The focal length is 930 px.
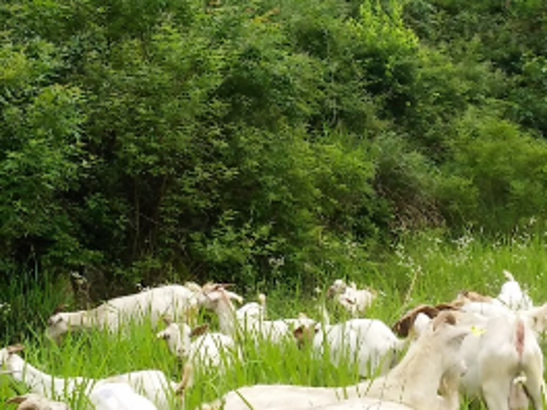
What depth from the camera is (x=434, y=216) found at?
1589cm

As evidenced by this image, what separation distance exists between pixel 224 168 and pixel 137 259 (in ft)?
5.16

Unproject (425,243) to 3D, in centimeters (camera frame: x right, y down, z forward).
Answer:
(224, 56, 1360)

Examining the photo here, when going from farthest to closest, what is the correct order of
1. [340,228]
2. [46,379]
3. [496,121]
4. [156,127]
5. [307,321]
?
1. [496,121]
2. [340,228]
3. [156,127]
4. [307,321]
5. [46,379]

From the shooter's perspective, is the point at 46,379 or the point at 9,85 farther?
the point at 9,85

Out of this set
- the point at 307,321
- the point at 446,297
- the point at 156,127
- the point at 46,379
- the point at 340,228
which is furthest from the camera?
the point at 340,228

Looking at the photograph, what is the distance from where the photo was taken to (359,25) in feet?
62.2

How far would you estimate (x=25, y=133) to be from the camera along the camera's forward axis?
29.4ft

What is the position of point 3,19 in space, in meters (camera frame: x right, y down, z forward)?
(-2.94, -2.01, 10.69)

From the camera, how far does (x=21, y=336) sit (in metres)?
8.21

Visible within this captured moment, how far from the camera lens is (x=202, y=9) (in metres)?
13.2

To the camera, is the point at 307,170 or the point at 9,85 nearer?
the point at 9,85

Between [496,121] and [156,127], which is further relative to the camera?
[496,121]

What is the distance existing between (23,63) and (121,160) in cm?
206

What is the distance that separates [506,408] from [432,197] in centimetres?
1271

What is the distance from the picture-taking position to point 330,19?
18207 mm

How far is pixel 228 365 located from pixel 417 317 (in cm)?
106

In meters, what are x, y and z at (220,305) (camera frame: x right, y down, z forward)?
(-0.37, 0.72, 6.67)

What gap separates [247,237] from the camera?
11.8m

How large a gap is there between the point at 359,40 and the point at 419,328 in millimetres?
15542

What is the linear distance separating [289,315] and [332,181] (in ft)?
18.0

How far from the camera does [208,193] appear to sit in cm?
1179

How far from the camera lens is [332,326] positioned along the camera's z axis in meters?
5.45
